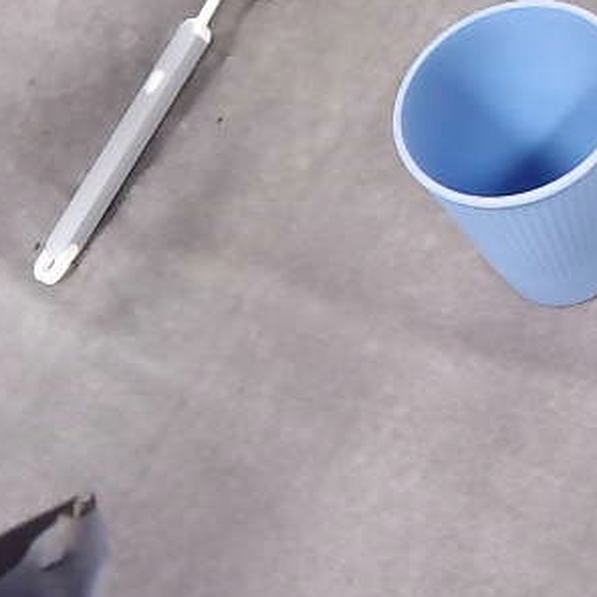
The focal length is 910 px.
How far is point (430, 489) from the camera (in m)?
0.376
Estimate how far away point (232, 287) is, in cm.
44.6
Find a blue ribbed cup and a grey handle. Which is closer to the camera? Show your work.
Blue ribbed cup: pixel (511, 124), depth ≈ 35.9 cm
Grey handle: pixel (192, 39), depth ≈ 50.2 cm
Compare the depths: 35.9 < 50.2
Closer: blue ribbed cup
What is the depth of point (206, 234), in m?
0.463
